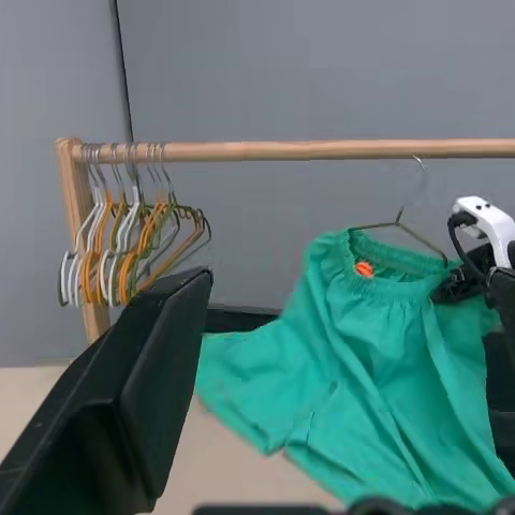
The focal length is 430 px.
Operator: For my lab report, what is the width of the ribbed waistband at (356, 247)?
Robot: about 6.4 centimeters
Operator: How big is the ribbed waistband at (356, 247) along its longest side?
Robot: about 11.9 centimeters
